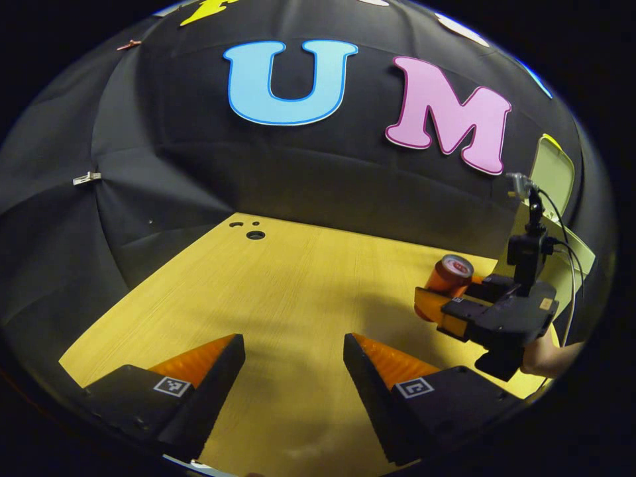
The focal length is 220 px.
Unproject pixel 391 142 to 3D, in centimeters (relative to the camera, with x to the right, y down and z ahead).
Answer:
(18.4, -26.5, 44.8)

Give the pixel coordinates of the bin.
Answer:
(564,265)

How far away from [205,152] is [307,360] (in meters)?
0.625

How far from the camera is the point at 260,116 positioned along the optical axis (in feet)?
1.412

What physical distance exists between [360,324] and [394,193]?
0.383m

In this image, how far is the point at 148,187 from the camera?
48.7cm

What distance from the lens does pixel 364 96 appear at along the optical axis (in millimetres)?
386

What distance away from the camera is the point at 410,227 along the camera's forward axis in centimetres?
59.0

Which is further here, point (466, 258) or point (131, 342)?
point (466, 258)

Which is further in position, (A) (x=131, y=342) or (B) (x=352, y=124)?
(B) (x=352, y=124)

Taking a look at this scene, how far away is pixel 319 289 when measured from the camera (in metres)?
0.423

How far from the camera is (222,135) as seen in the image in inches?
18.43

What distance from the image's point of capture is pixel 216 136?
1.546 feet

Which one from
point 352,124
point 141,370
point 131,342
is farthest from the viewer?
point 352,124

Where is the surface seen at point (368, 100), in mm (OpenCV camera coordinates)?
(131, -367, 391)

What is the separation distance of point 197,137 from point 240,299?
51.0 centimetres

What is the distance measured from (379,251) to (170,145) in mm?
731

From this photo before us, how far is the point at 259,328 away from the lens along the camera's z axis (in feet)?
1.013
